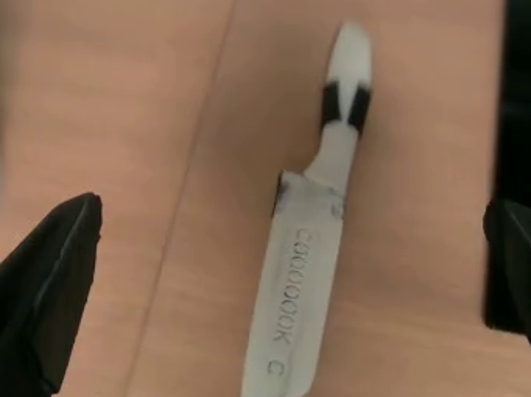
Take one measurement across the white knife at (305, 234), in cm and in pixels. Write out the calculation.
Actual size ≈ 4.5 cm
Opposite edges: (269, 227), (339, 241)
Size in the image = √((339 - 269)² + (241 - 227)²) = 71 px
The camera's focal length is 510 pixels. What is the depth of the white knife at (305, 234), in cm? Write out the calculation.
Depth = focal length · actual size / size in the image = 510 · 4.5 / 71 = 32.3 cm
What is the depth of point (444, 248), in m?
0.33
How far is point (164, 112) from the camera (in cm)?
37.5
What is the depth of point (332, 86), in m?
0.36
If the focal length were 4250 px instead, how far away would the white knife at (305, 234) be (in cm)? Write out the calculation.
Depth = focal length · actual size / size in the image = 4250 · 4.5 / 71 = 269.4 cm
